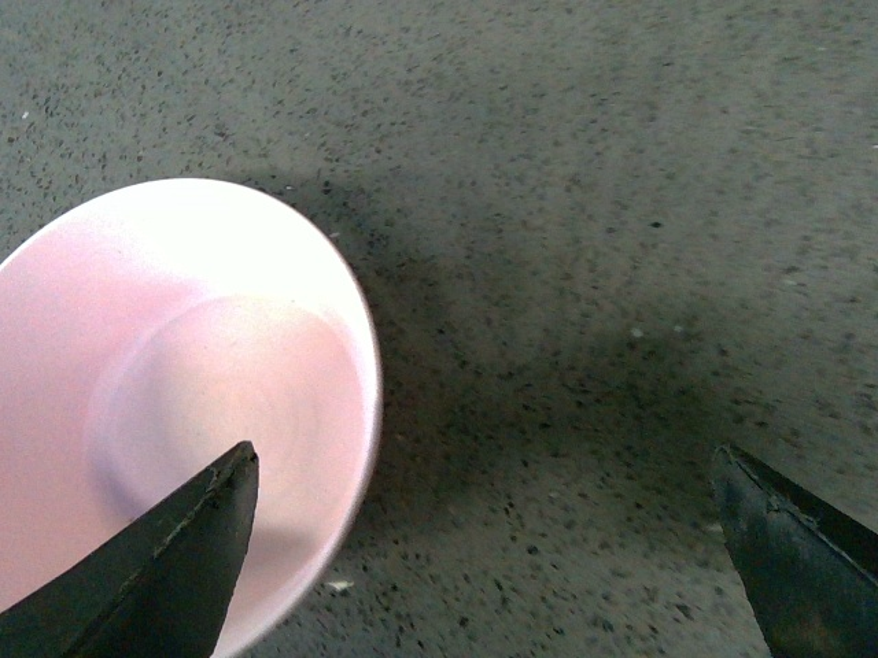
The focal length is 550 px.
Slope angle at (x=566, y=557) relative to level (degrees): 0
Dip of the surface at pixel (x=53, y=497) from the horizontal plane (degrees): 55
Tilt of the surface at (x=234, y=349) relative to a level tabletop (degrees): 2
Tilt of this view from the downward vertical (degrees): 21
